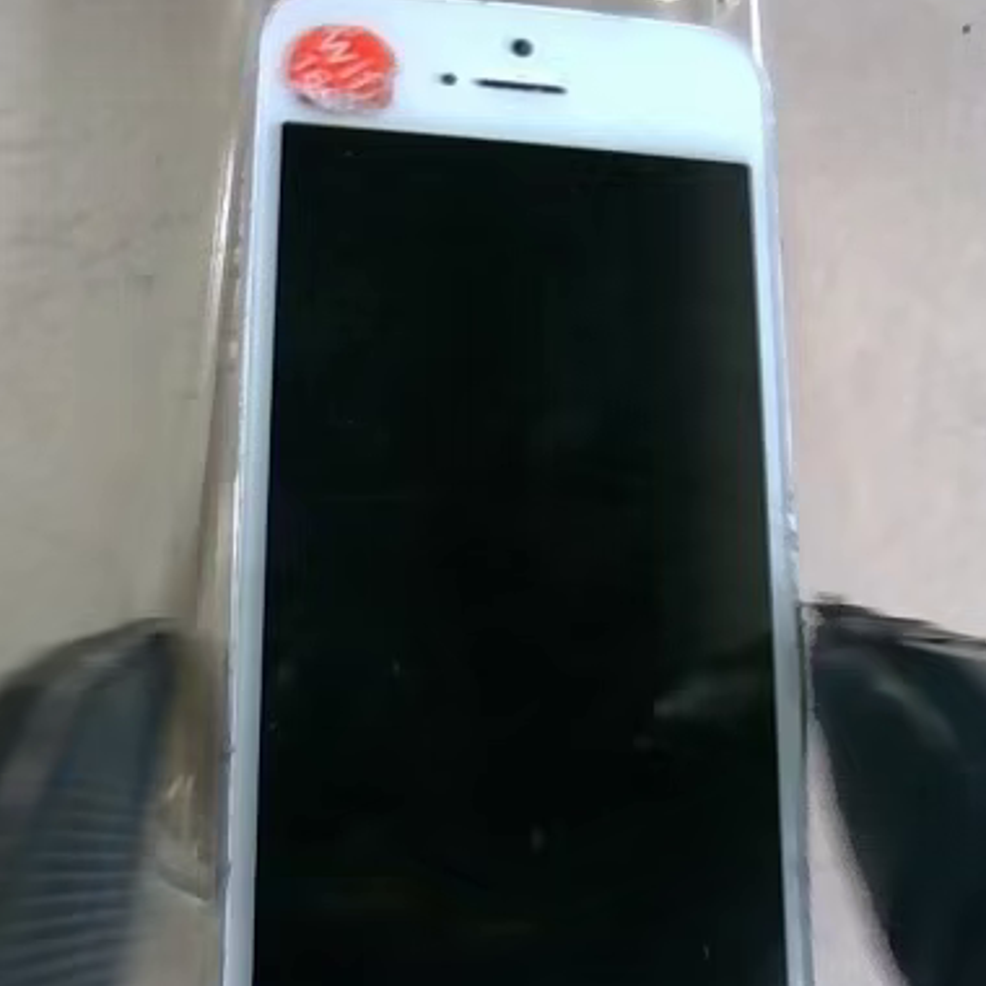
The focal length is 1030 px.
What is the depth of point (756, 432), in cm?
10.2
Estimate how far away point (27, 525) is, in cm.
10.7
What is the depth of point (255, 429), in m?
0.095
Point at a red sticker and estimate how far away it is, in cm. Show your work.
Location: (343, 66)
Edges: (286, 68), (395, 68)
Span in pixels = 395 - 286 = 109 px
True span: about 1.1 cm
Distance = focal length * true span / span in pixels = 1030 * 1.1 / 109 = 10.4 cm
